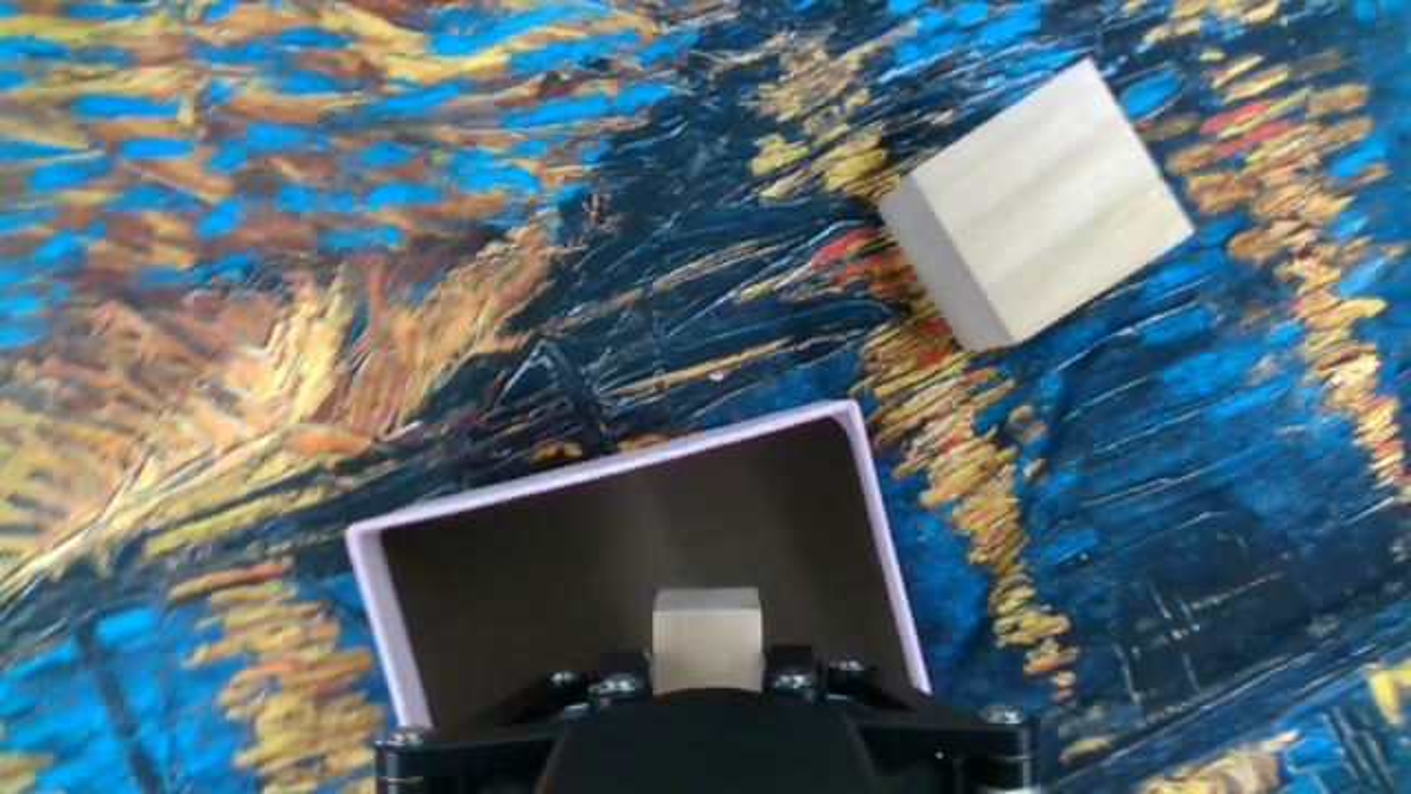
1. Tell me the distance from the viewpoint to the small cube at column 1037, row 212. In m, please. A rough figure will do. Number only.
0.29
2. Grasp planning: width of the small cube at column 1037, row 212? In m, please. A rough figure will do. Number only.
0.08
